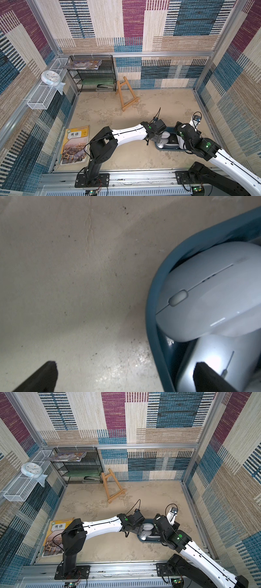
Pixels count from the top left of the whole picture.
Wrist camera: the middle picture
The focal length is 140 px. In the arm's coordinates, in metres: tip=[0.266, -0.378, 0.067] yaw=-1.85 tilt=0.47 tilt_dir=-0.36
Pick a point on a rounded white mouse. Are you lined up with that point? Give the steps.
Rounded white mouse: pixel (224, 295)
Spot straight below the gripper: (125, 341)
Gap right in the image ≈ 0.067 m
Gap up in the image ≈ 0.044 m
Image right, in the arm's axes = (cos(yaw), sin(yaw)) = (cos(-1.85), sin(-1.85)) = (-0.276, -0.961)
Image up, in the arm's axes = (-sin(yaw), cos(yaw)) = (0.961, -0.276)
Move = gap right · image right + gap up · image up = 0.067 · (-0.276, -0.961) + 0.044 · (0.961, -0.276) = (0.024, -0.077) m
Target = tip + move = (0.266, -0.378) + (0.024, -0.077) = (0.290, -0.455) m
Distance to move = √(0.024² + (-0.077)²) = 0.081 m
Lined up (within 0.02 m)? 0.081 ≥ 0.02, so no
